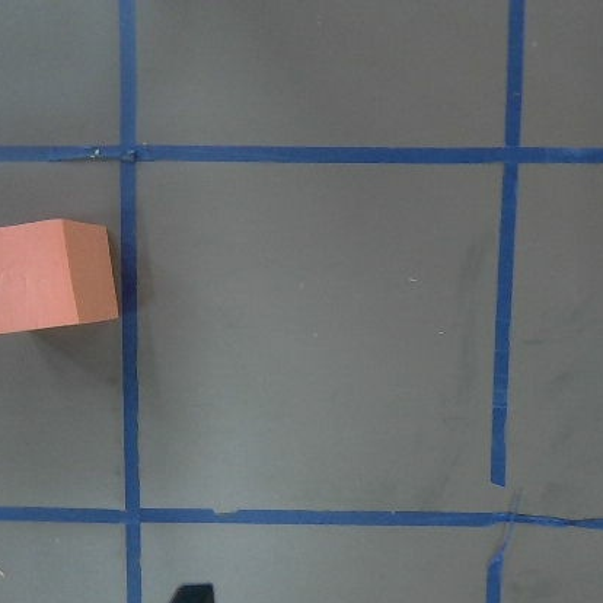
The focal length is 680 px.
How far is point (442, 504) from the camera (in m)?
0.450
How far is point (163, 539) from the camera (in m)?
0.455
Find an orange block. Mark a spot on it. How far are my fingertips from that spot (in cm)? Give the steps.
Where the fingertips would meet: at (417, 595), depth ≈ 16.0 cm
Orange block: at (35, 276), depth ≈ 37.6 cm
Ahead = object depth − fingertip depth = 37.6 − 16.0 = 21.6 cm
Right of the fingertips ≈ -19.6 cm
Down from the fingertips ≈ -10.0 cm
Straight-line distance = √(ahead² + right² + down²) = √(21.6² + (-19.6)² + (-10.0)²) = 30.8 cm
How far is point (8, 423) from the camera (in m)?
0.448
